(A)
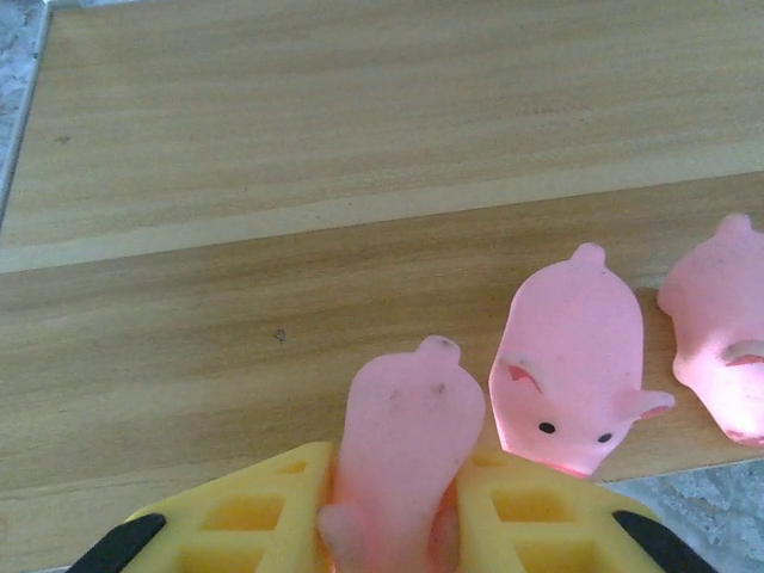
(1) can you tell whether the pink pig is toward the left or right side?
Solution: Right
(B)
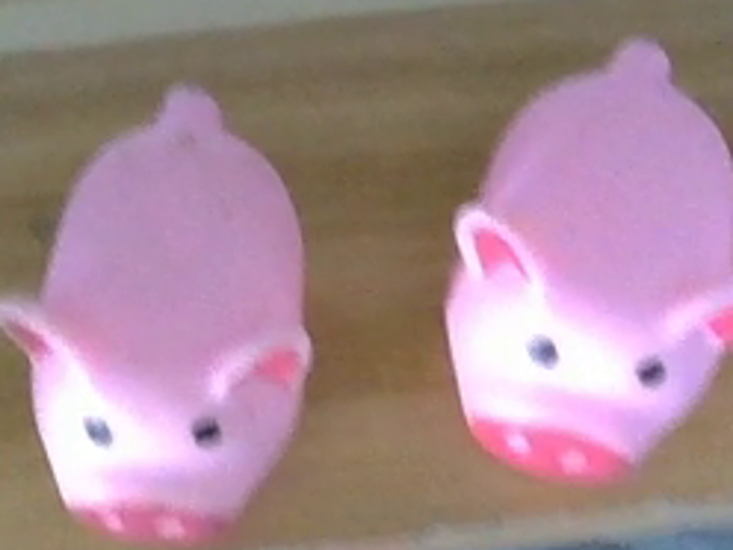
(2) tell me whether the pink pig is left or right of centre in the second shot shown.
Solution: Left
